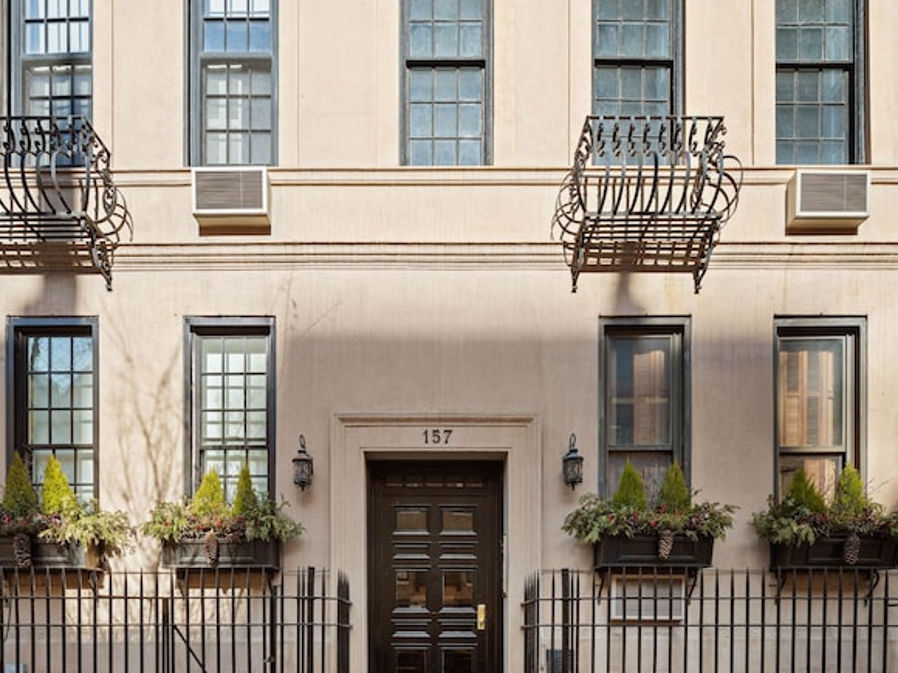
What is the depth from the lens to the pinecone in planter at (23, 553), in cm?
782.8
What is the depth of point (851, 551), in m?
7.863
